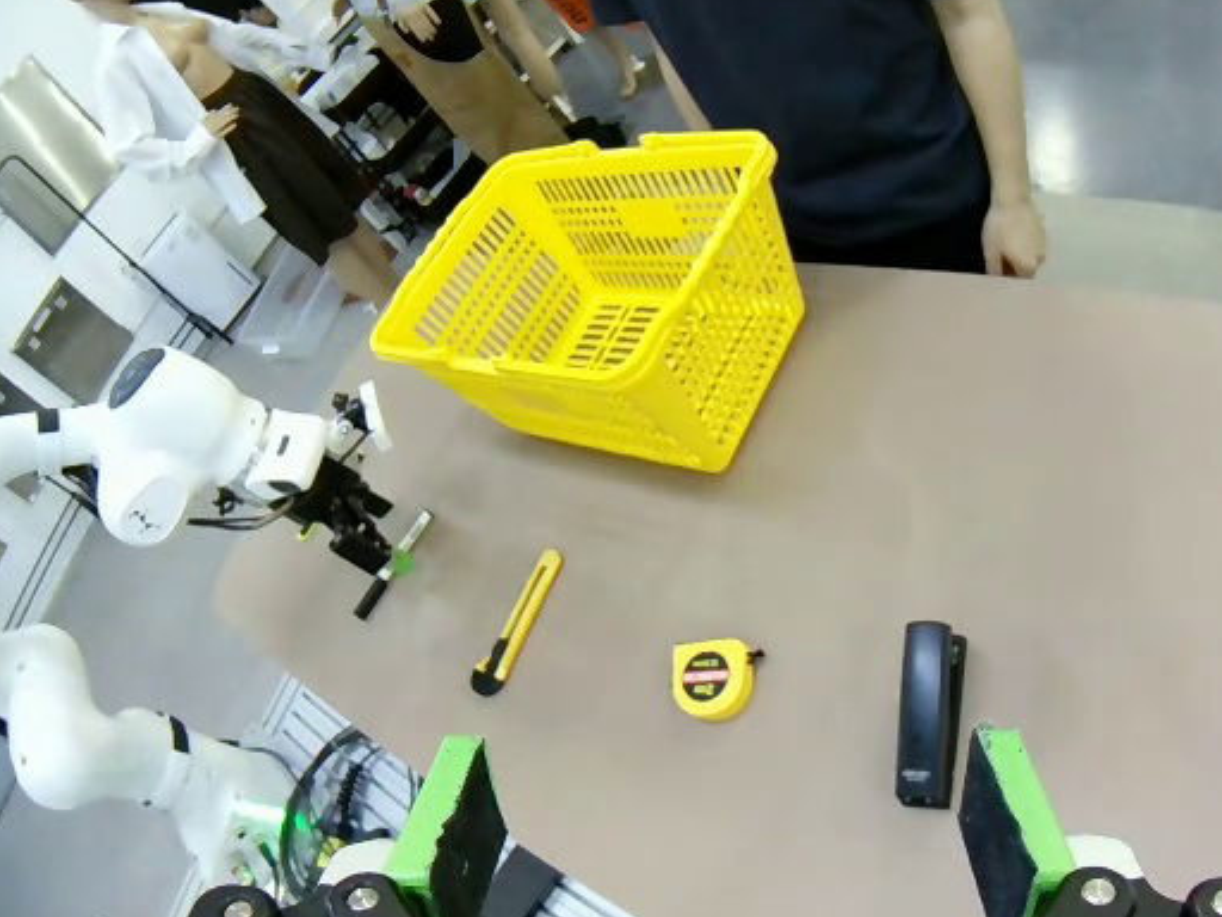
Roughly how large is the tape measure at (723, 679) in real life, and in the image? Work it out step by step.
Real span: about 6.0 cm
Edges: (674, 679), (753, 679)
Apparent span = 753 - 674 = 79 px
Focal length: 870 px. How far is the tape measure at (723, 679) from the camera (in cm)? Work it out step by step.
Distance = focal length * real span / apparent span = 870 * 6.0 / 79 = 66.1 cm
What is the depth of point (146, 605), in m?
2.685
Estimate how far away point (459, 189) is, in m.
2.988
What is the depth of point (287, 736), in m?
1.029
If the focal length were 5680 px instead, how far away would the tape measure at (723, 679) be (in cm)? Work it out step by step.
Distance = focal length * real span / apparent span = 5680 * 6.0 / 79 = 431.4 cm
